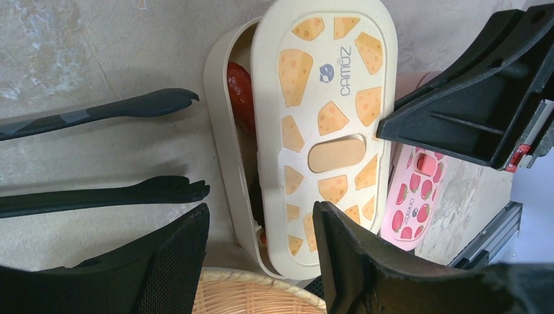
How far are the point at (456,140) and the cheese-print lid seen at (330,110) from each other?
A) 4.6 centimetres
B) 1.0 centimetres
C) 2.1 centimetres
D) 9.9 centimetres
D)
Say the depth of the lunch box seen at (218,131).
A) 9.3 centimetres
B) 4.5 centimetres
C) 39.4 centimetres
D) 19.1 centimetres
D)
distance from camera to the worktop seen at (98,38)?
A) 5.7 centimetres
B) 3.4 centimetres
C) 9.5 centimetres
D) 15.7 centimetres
D)
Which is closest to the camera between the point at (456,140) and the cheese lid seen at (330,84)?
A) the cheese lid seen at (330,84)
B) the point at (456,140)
A)
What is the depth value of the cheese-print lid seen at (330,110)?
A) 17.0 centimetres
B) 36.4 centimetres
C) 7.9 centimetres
A)
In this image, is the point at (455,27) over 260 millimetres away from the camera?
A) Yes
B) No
A)
